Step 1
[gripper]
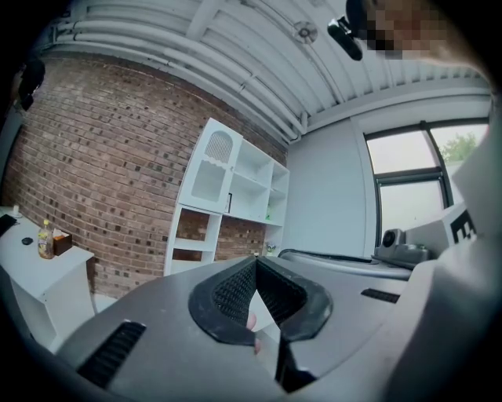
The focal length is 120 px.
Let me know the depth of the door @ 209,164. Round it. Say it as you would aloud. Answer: seventy-five centimetres
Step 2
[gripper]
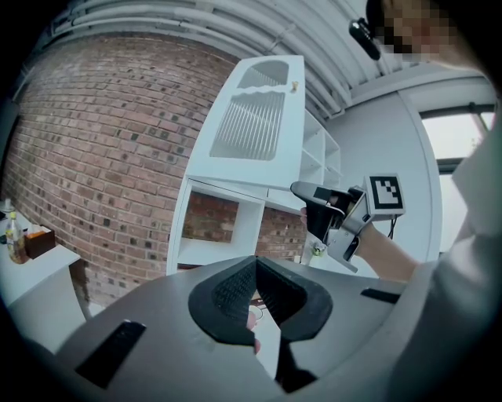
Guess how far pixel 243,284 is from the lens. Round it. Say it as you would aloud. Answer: eight centimetres
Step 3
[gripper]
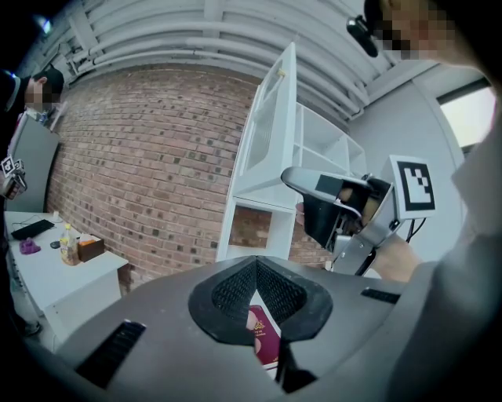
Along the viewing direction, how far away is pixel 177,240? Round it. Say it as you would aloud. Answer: sixty-three centimetres
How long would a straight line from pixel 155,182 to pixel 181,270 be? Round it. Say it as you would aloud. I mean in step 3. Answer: fifty-eight centimetres
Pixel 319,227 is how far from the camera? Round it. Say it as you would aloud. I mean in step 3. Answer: sixteen centimetres
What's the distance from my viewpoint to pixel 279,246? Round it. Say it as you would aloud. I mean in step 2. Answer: ninety centimetres
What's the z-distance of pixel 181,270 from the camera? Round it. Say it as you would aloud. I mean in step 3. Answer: sixty-two centimetres
